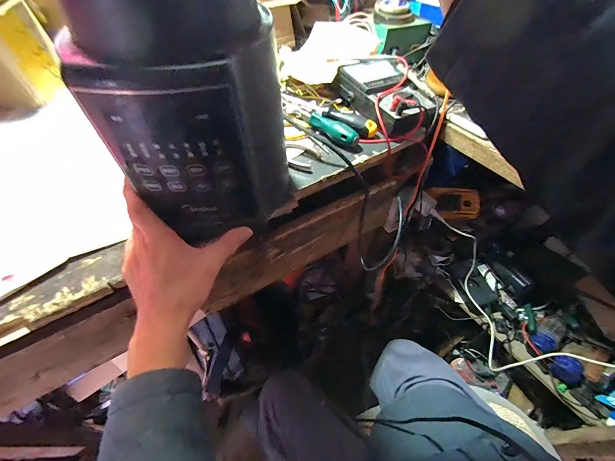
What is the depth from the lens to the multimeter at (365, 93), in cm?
50.1
